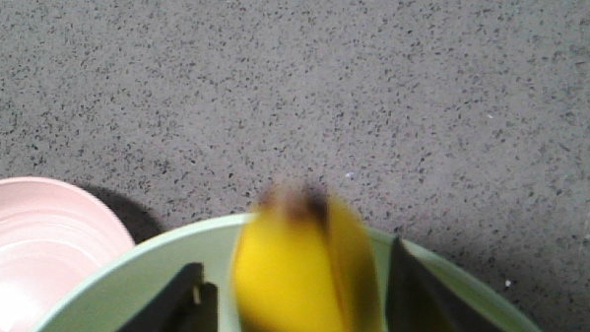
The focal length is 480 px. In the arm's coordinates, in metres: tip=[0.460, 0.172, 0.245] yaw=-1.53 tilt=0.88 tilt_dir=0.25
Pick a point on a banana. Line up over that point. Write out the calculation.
Banana: pixel (304, 284)
Spot straight below the gripper: (301, 295)
Error right in the picture ≈ 0.001 m
Error up in the picture ≈ 0.002 m
Picture right, in the arm's axes = (cos(yaw), sin(yaw)) = (cos(-1.53), sin(-1.53)) = (0.041, -0.999)
Picture up, in the arm's axes = (-sin(yaw), cos(yaw)) = (0.999, 0.041)
Move = error right × picture right + error up × picture up = 0.001 × (0.041, -0.999) + 0.002 × (0.999, 0.041) = (0.002, -0.001) m
New position = tip + move = (0.460, 0.172) + (0.002, -0.001) = (0.462, 0.171) m
Length of the move = √(0.002² + (-0.001)²) = 0.002 m
Already lined up (within 0.02 m)? 0.002 < 0.02, so yes
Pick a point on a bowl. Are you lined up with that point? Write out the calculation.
Bowl: pixel (111, 296)
Spot straight below the gripper: (301, 295)
Error right in the picture ≈ -0.076 m
Error up in the picture ≈ 0.013 m
Picture right, in the arm's axes = (cos(yaw), sin(yaw)) = (cos(-1.53), sin(-1.53)) = (0.041, -0.999)
Picture up, in the arm's axes = (-sin(yaw), cos(yaw)) = (0.999, 0.041)
Move = error right × picture right + error up × picture up = -0.076 × (0.041, -0.999) + 0.013 × (0.999, 0.041) = (0.010, 0.076) m
New position = tip + move = (0.460, 0.172) + (0.010, 0.076) = (0.470, 0.248) m
Length of the move = √(0.010² + 0.076²) = 0.077 m
Lined up (within 0.02 m)? 0.077 ≥ 0.02, so no
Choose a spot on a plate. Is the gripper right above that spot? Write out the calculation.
Plate: pixel (46, 232)
Spot straight below the gripper: (301, 295)
Error right in the picture ≈ -0.175 m
Error up in the picture ≈ 0.072 m
Picture right, in the arm's axes = (cos(yaw), sin(yaw)) = (cos(-1.53), sin(-1.53)) = (0.041, -0.999)
Picture up, in the arm's axes = (-sin(yaw), cos(yaw)) = (0.999, 0.041)
Move = error right × picture right + error up × picture up = -0.175 × (0.041, -0.999) + 0.072 × (0.999, 0.041) = (0.065, 0.178) m
New position = tip + move = (0.460, 0.172) + (0.065, 0.178) = (0.525, 0.350) m
Length of the move = √(0.065² + 0.178²) = 0.189 m
Lined up (within 0.02 m)? 0.189 ≥ 0.02, so no
